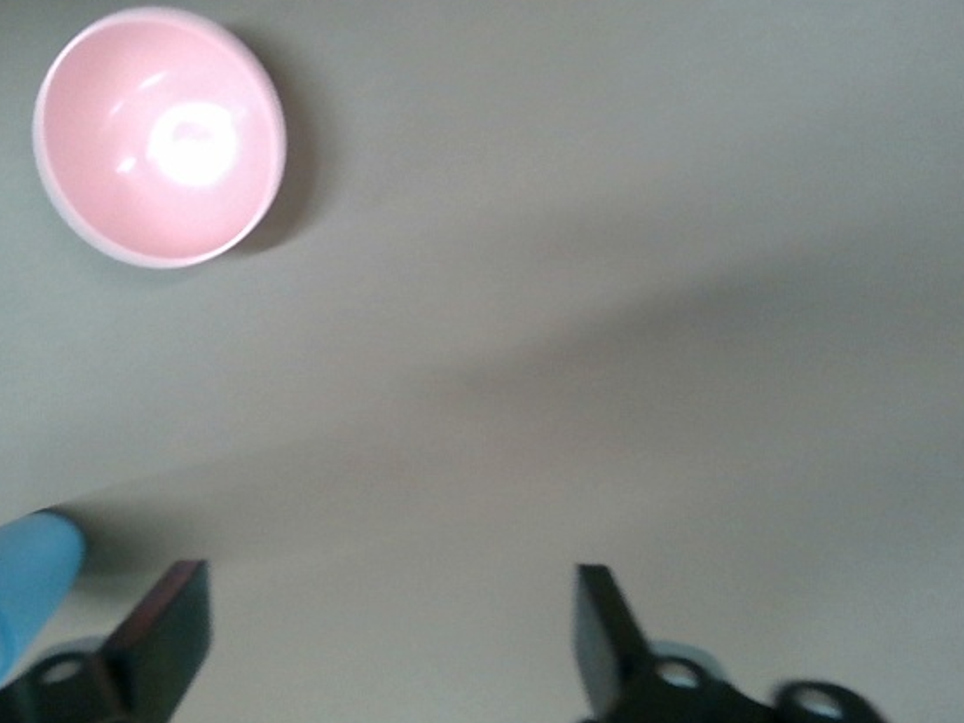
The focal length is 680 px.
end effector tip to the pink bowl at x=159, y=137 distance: 0.343 m
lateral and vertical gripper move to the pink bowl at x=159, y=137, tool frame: left 0.158 m; up 0.153 m
